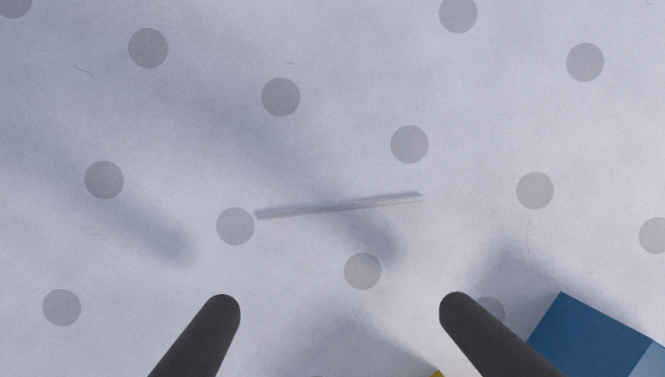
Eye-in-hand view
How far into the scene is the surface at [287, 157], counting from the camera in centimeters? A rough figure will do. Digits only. 15
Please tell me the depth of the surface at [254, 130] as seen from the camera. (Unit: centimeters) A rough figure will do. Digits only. 15
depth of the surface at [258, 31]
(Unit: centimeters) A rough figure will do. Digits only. 15
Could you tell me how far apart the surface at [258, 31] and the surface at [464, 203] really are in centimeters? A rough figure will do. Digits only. 11
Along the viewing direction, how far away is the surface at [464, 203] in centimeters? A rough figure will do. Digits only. 16
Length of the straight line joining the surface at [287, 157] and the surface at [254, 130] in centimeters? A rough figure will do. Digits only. 2
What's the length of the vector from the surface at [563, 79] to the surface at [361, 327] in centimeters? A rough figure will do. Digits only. 14
